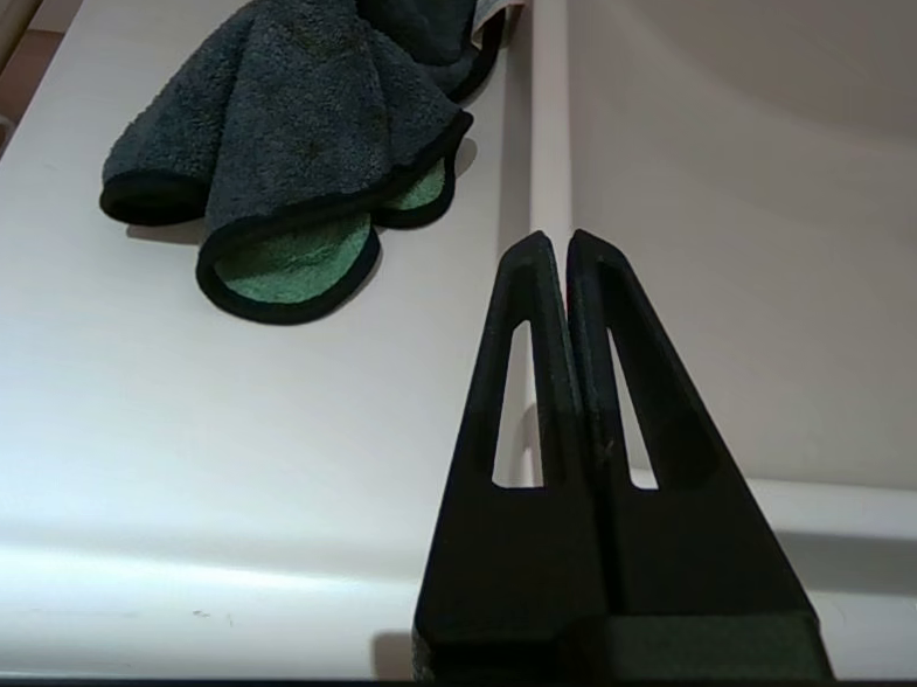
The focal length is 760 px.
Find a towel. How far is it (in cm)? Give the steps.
Position in the image: (304, 108)
Endpoints: (227, 18), (455, 186)
Apparent size = sqrt((455 - 227)^2 + (186 - 18)^2) = 283 px
Physical size: about 11.9 cm
Distance = focal length * physical size / apparent size = 760 * 11.9 / 283 = 32.0 cm
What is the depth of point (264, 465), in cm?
27.9
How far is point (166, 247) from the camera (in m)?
0.330
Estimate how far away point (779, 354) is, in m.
0.371
